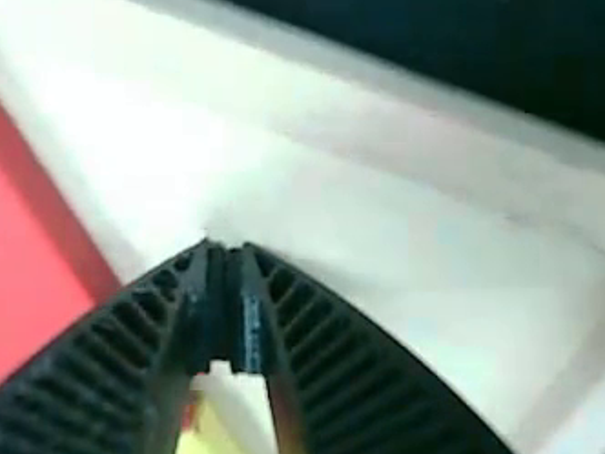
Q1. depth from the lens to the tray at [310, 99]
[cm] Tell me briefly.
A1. About 10.3 cm.

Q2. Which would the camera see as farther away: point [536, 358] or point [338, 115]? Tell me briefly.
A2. Point [536, 358], it's more distant.

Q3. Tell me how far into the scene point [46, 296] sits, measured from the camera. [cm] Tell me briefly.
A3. Depth: 12.6 cm.

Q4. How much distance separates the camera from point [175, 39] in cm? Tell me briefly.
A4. Somewhere near 10.0 cm.

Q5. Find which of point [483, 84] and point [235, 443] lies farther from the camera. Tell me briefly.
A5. The farther one is point [235, 443].

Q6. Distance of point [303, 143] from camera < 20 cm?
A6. Yes.

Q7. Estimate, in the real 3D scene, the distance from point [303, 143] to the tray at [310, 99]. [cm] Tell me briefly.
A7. Somewhere around 0.7 cm.

